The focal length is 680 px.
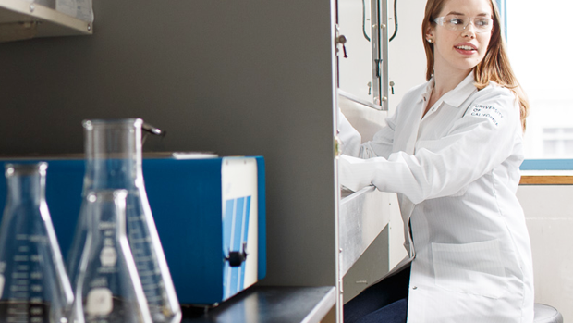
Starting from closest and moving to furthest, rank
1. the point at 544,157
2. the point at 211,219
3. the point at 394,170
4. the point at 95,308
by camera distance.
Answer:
the point at 95,308
the point at 211,219
the point at 394,170
the point at 544,157

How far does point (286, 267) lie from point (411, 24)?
2.03 meters

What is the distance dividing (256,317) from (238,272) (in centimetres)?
10

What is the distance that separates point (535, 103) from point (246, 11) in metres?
2.32

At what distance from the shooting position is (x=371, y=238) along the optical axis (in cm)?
191

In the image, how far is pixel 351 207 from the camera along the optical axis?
148 cm

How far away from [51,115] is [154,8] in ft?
0.90

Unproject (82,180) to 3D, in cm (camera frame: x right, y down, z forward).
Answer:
(-29, 3, 96)

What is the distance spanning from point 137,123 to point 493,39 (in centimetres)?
163

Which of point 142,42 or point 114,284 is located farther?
point 142,42

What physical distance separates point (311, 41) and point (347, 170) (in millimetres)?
547

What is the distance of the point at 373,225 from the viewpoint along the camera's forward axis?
6.57ft

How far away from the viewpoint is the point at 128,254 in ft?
2.31

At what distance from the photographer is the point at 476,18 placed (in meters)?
2.09

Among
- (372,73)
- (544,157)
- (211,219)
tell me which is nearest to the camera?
(211,219)

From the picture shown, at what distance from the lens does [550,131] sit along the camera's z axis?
3126 mm

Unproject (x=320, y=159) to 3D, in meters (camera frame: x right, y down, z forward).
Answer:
(0.06, 0.00, 1.15)

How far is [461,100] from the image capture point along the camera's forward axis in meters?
2.03

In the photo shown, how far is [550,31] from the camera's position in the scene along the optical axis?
3.10 meters

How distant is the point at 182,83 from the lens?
1.19 m

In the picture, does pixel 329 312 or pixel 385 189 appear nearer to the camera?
pixel 329 312

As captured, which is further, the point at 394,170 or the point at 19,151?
the point at 394,170

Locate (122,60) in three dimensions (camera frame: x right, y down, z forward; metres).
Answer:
(-0.29, -0.18, 1.20)
